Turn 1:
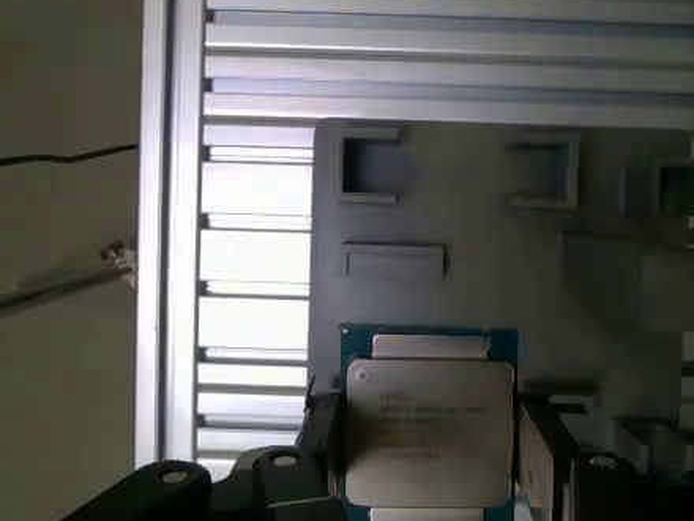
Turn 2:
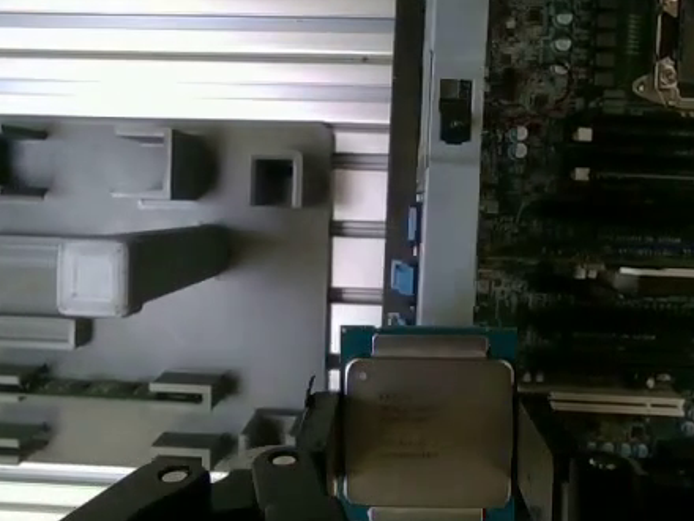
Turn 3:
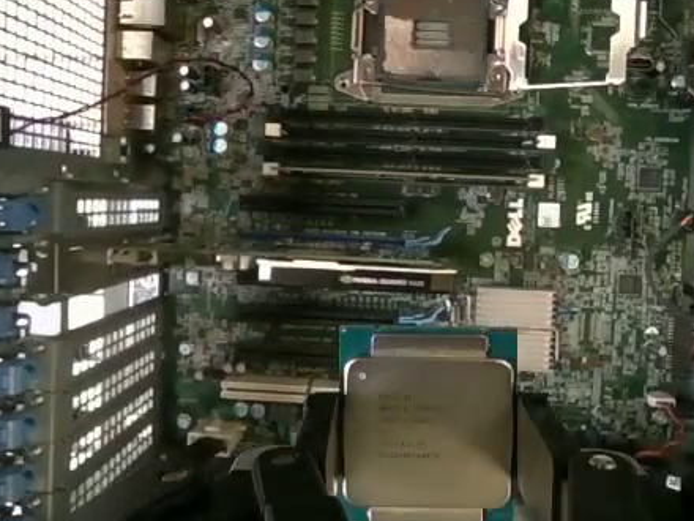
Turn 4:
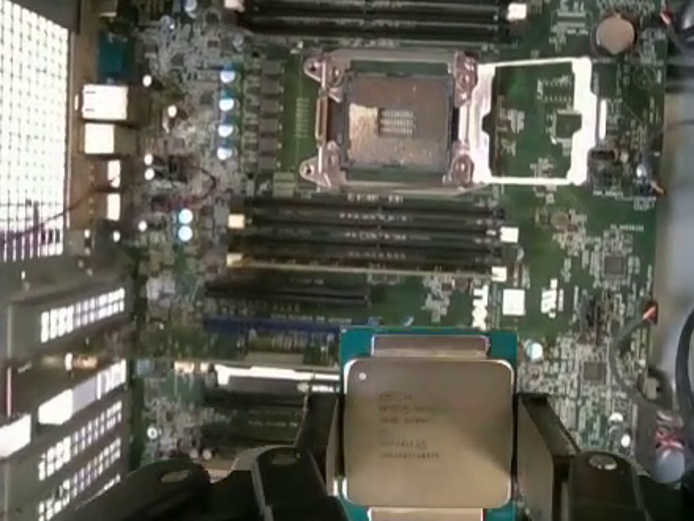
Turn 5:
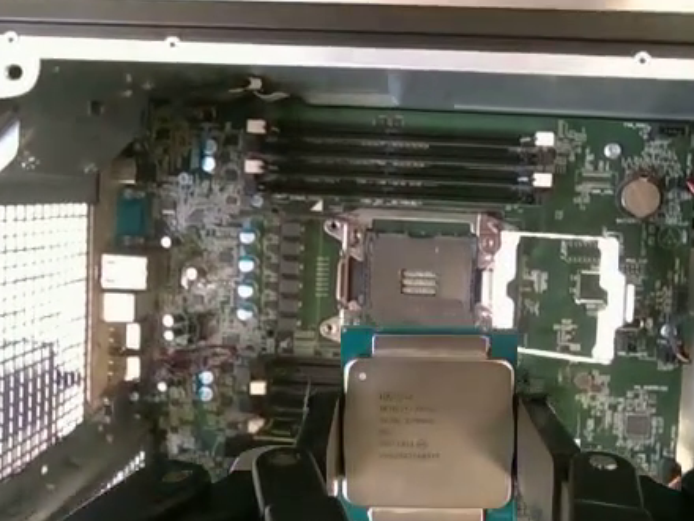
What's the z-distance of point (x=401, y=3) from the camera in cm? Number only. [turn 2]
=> 33.5
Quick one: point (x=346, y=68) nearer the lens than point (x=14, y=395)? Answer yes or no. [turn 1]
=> yes
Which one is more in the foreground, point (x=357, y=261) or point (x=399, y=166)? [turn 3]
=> point (x=357, y=261)
